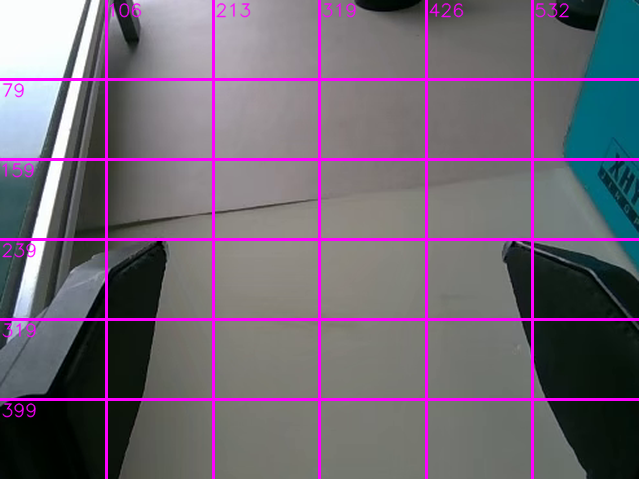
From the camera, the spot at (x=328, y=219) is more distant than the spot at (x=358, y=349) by 0.056 m.
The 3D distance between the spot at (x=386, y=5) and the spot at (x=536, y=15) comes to 0.121 m.
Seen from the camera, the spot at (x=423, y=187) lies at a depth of 0.279 m.
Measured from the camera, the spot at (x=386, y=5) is 0.438 m away.
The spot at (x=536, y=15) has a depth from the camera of 0.413 m.
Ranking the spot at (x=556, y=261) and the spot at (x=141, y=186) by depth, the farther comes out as the spot at (x=141, y=186).
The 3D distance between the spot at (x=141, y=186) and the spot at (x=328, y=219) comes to 0.116 m.
